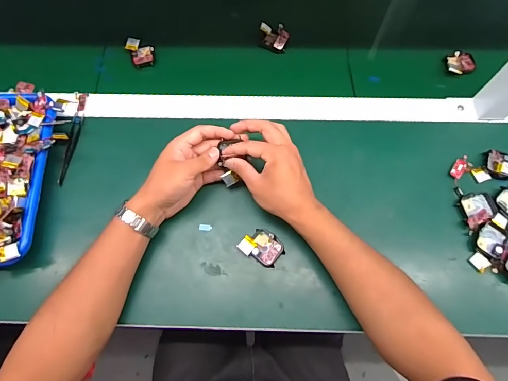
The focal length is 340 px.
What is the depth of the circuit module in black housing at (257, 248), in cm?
45.7
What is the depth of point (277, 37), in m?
0.557
